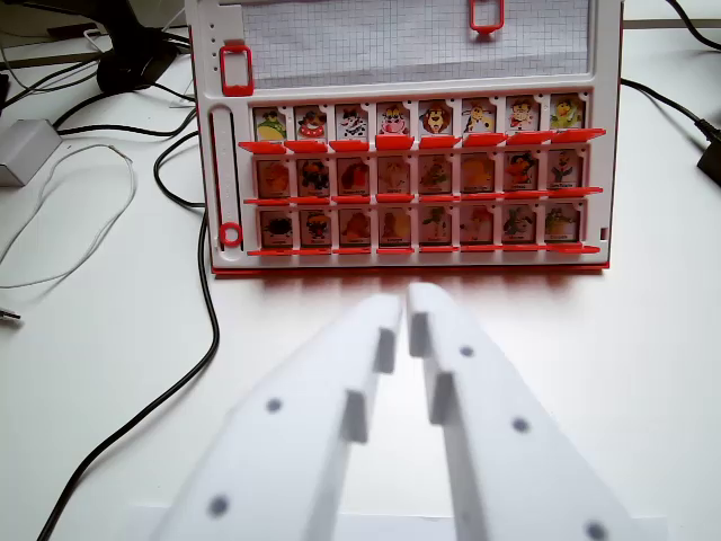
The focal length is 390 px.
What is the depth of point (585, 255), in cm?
29.7
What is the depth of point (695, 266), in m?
0.298
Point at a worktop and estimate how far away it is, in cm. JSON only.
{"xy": [631, 338], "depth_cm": 26.6}
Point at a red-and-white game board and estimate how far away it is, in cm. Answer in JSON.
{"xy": [406, 135], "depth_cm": 26.6}
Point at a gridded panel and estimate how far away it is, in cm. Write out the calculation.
Pixel: (411, 40)
Endpoints: (250, 46), (587, 30)
Span in pixels = √((587 - 250)² + (46 - 30)²) = 337 px
True span ≈ 23.9 cm
Distance = focal length × true span / span in pixels = 390 × 23.9 / 337 = 27.7 cm
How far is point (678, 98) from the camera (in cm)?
42.8
